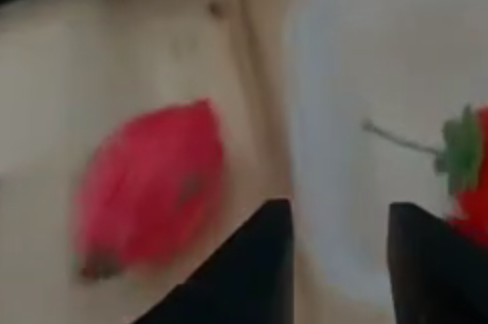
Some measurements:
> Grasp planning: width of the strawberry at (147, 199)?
About 5.3 centimetres, judging by the image.
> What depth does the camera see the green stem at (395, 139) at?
Roughly 25.0 centimetres.
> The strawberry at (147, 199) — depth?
That's 22.4 centimetres.
